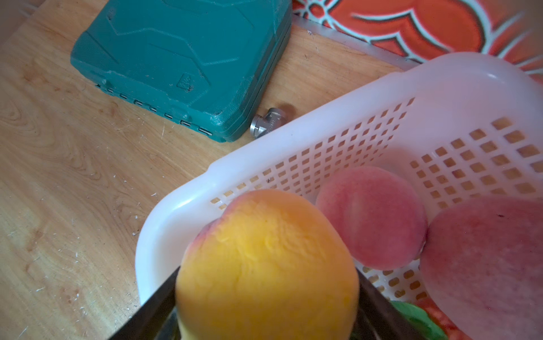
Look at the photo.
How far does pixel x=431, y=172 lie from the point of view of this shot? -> 18.0 cm
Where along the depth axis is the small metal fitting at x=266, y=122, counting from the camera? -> 23.3 cm
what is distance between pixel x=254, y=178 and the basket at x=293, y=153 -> 3.2 cm
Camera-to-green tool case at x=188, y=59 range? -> 21.7 cm
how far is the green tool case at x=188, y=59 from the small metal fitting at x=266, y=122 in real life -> 11.0 cm
